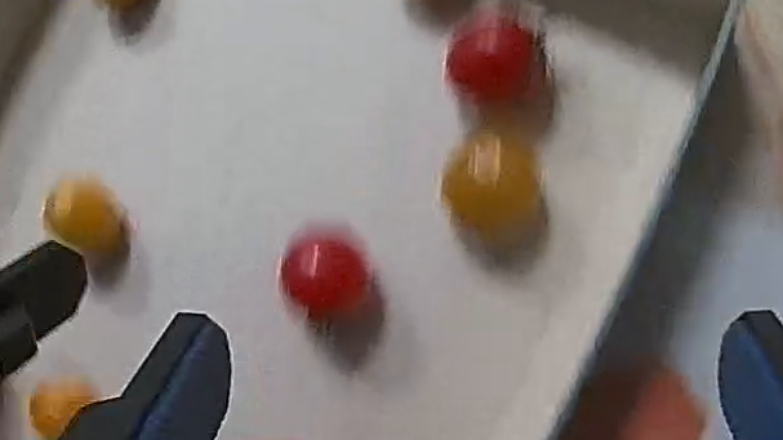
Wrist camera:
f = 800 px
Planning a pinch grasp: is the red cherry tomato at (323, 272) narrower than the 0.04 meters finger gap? yep
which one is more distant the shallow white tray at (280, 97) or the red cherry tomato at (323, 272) shallow white tray
